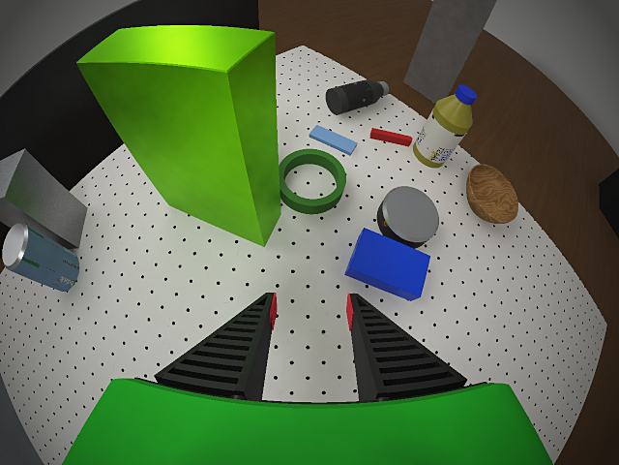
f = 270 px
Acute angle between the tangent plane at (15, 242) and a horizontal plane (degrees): 0°
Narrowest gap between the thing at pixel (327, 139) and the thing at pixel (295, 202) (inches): 1.3 inches
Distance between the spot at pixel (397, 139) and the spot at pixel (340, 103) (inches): 4.5 inches
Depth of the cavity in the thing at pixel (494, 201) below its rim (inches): 1.7 inches
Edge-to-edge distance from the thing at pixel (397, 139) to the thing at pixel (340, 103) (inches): 2.0 inches
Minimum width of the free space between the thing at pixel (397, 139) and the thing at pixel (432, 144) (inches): 0.3 inches
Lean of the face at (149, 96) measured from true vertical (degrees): 0°
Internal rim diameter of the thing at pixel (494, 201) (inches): 4.1 inches
